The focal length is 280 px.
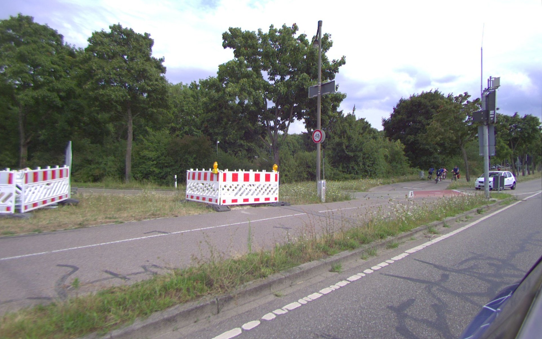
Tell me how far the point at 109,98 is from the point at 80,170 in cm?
620

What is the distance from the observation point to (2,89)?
2291cm

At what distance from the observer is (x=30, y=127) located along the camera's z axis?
27.8 m

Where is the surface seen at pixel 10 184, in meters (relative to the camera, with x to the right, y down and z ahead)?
(-6.18, 0.33, 6.57)

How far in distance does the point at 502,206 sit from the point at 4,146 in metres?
40.0

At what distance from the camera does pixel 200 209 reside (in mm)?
7856

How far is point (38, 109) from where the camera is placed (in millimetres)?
25152

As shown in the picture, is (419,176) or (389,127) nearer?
(419,176)

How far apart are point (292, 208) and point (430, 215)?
378 cm

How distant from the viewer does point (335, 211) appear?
8.54 metres

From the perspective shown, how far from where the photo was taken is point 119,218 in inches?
256

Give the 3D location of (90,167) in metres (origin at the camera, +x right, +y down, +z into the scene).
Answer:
(-15.02, -0.19, 23.11)

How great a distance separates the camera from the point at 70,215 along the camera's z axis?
21.9ft

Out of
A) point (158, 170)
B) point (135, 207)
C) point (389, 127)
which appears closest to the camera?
point (135, 207)

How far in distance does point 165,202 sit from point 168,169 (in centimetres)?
1409

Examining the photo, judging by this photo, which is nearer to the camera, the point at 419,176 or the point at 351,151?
the point at 351,151

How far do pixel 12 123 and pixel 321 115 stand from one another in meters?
35.1

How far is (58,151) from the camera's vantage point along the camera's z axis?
28113 millimetres

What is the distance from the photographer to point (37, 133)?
1003 inches

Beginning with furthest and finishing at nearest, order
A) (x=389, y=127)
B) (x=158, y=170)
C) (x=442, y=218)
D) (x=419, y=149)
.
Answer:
1. (x=389, y=127)
2. (x=419, y=149)
3. (x=158, y=170)
4. (x=442, y=218)

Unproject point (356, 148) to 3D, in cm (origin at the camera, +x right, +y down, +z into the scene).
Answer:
(829, -197, 2728)

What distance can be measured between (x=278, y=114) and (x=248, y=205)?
12.5 meters

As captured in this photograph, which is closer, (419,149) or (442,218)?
(442,218)
